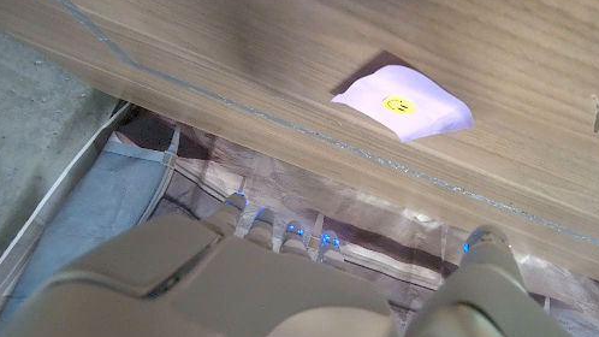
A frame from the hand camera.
real distance the spot at (398, 157) to the sticker at pixel (403, 104) (inches) ... 5
real distance the spot at (586, 1) to the spot at (481, 213) (inches) ... 15
real distance the spot at (457, 241) to the spot at (95, 228) (inches) ... 29
real distance the spot at (255, 164) to the spot at (43, 101) (inches) ... 15
lens-to-sticker at pixel (403, 104) distance (inches) ... 7
